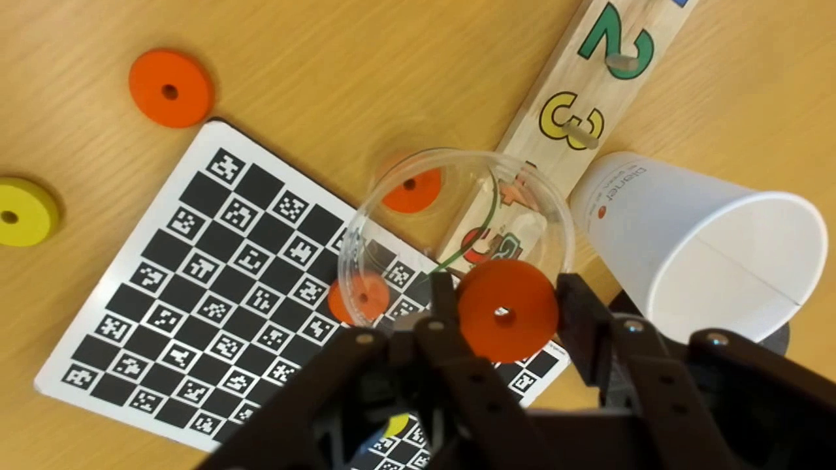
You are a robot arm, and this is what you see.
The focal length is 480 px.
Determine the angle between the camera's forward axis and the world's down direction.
29 degrees

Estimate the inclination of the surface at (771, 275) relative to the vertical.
9 degrees

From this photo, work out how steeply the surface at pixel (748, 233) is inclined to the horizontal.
82 degrees

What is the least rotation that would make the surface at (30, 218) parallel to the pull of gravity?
89 degrees

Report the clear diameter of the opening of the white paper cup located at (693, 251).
0.08 meters

